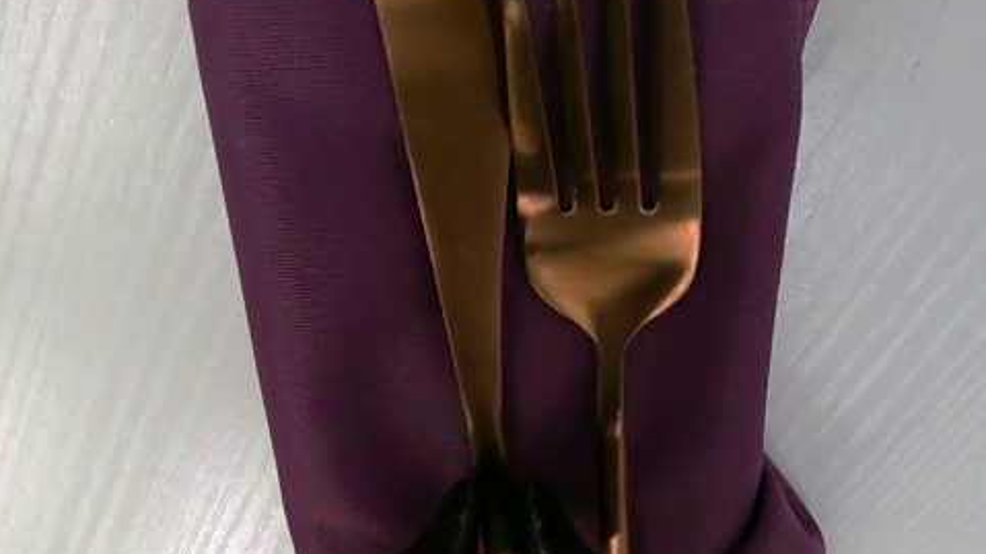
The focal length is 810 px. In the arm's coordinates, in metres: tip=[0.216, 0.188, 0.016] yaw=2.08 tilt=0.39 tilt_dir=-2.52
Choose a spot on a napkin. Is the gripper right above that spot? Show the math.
Napkin: pixel (355, 369)
Where the gripper would land: (498, 479)
Offset right in the image ≈ -0.022 m
Offset up in the image ≈ 0.029 m
Image right, in the arm's axes = (cos(yaw), sin(yaw)) = (cos(2.08), sin(2.08)) = (-0.487, 0.873)
Image up, in the arm's axes = (-sin(yaw), cos(yaw)) = (-0.873, -0.487)
Move = offset right · image right + offset up · image up = -0.022 · (-0.487, 0.873) + 0.029 · (-0.873, -0.487) = (-0.015, -0.033) m
Target = tip + move = (0.216, 0.188) + (-0.015, -0.033) = (0.201, 0.155) m
Distance to move = √((-0.015)² + (-0.033)²) = 0.036 m
Lined up (within 0.02 m)? 0.036 ≥ 0.02, so no
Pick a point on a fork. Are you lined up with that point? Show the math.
Fork: pixel (612, 260)
Where the gripper would land: (498, 479)
Offset right in the image ≈ 0.017 m
Offset up in the image ≈ 0.050 m
Image right, in the arm's axes = (cos(yaw), sin(yaw)) = (cos(2.08), sin(2.08)) = (-0.487, 0.873)
Image up, in the arm's axes = (-sin(yaw), cos(yaw)) = (-0.873, -0.487)
Move = offset right · image right + offset up · image up = 0.017 · (-0.487, 0.873) + 0.050 · (-0.873, -0.487) = (-0.052, -0.010) m
Target = tip + move = (0.216, 0.188) + (-0.052, -0.010) = (0.164, 0.178) m
Distance to move = √((-0.052)² + (-0.010)²) = 0.053 m
Lined up (within 0.02 m)? 0.053 ≥ 0.02, so no
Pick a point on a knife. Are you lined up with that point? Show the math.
Knife: pixel (433, 9)
Where the gripper would land: (498, 479)
Offset right in the image ≈ -0.006 m
Offset up in the image ≈ 0.081 m
Image right, in the arm's axes = (cos(yaw), sin(yaw)) = (cos(2.08), sin(2.08)) = (-0.487, 0.873)
Image up, in the arm's axes = (-sin(yaw), cos(yaw)) = (-0.873, -0.487)
Move = offset right · image right + offset up · image up = -0.006 · (-0.487, 0.873) + 0.081 · (-0.873, -0.487) = (-0.068, -0.045) m
Target = tip + move = (0.216, 0.188) + (-0.068, -0.045) = (0.148, 0.143) m
Distance to move = √((-0.068)² + (-0.045)²) = 0.082 m
Lined up (within 0.02 m)? 0.082 ≥ 0.02, so no
